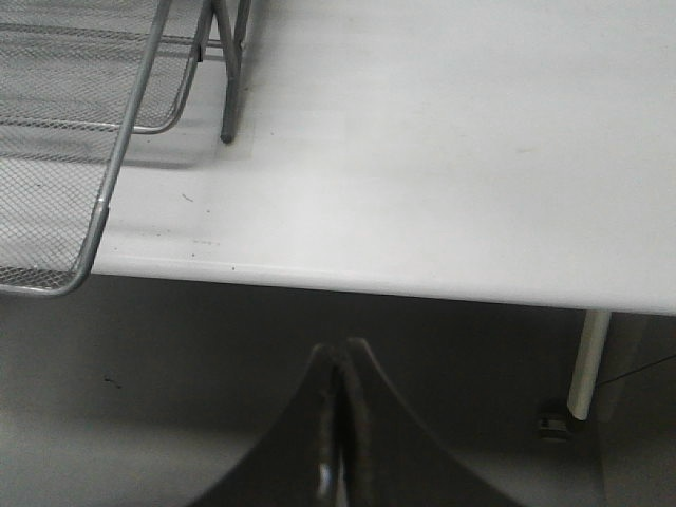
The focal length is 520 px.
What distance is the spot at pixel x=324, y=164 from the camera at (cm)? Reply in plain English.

Looks like 41.8 cm.

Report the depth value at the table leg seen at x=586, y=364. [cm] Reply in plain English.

I'd say 91.6 cm.

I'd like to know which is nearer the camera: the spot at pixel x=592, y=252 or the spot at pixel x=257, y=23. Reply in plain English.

It looks like the spot at pixel x=592, y=252 is nearer.

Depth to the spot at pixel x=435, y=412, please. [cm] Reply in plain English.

It's roughly 105.6 cm from the lens.

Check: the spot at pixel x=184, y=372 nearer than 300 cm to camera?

yes

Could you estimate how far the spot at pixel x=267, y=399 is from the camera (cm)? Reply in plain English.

About 106.9 cm.

